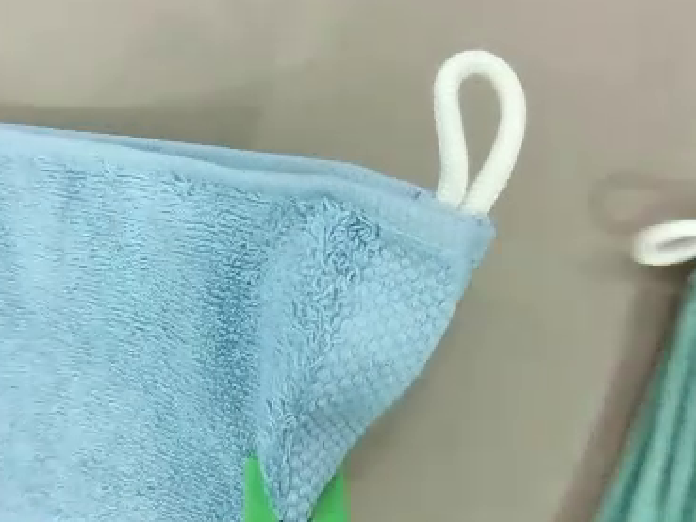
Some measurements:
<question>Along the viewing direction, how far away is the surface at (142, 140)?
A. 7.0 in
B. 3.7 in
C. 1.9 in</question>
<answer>A. 7.0 in</answer>
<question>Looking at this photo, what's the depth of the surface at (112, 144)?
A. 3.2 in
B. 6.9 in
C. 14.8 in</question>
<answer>B. 6.9 in</answer>
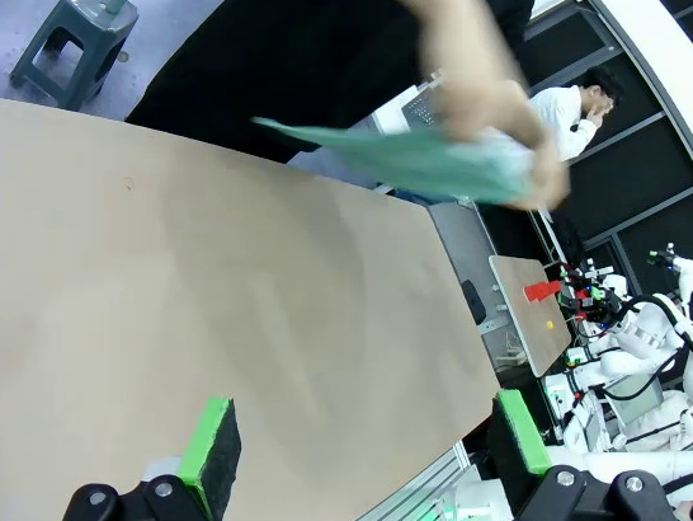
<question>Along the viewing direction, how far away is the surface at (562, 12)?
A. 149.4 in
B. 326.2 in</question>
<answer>A. 149.4 in</answer>
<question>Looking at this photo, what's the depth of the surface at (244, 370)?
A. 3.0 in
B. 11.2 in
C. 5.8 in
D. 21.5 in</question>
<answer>D. 21.5 in</answer>
